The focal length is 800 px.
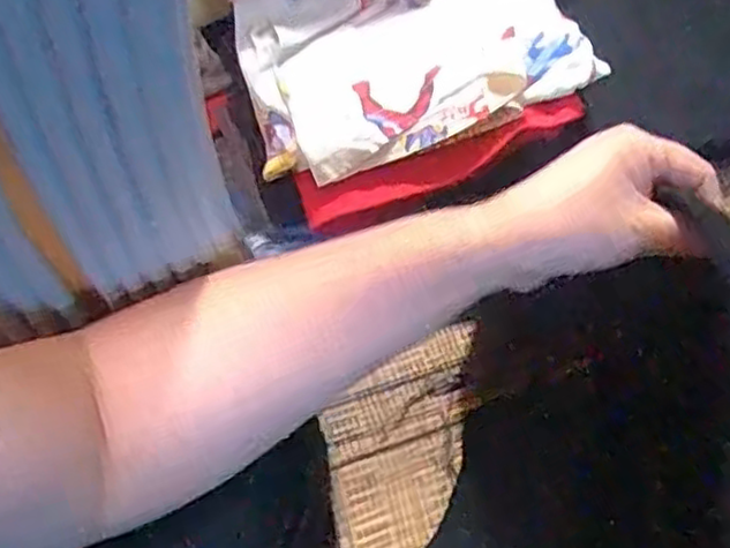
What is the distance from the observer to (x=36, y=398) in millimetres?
341

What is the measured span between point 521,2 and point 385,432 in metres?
0.294

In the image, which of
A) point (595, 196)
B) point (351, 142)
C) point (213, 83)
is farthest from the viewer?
point (213, 83)

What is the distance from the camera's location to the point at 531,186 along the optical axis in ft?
1.183

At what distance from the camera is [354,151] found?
50.0 centimetres

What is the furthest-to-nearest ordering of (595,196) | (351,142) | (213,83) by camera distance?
1. (213,83)
2. (351,142)
3. (595,196)

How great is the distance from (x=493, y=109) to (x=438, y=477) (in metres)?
0.237

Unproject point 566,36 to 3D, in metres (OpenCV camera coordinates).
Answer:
(0.132, -0.155, 0.506)

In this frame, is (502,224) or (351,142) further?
(351,142)

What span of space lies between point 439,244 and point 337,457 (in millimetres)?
214

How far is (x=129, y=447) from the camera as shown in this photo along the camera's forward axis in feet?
1.166

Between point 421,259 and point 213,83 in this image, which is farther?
point 213,83

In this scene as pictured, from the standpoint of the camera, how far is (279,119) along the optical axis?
516mm

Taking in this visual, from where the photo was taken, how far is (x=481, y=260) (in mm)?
355

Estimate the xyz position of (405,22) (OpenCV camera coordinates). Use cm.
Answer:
(2.8, -16.7, 52.6)

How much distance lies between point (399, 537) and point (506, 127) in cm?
26.5

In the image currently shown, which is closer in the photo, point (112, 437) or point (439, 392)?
point (112, 437)

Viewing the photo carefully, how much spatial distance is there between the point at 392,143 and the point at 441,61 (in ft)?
0.204

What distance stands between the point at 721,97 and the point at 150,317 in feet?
1.556

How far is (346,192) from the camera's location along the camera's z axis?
506mm

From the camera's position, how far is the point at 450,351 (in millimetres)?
553

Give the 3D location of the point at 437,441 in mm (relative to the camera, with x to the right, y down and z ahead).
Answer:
(49, 110, 526)

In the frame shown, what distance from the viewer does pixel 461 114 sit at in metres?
0.501
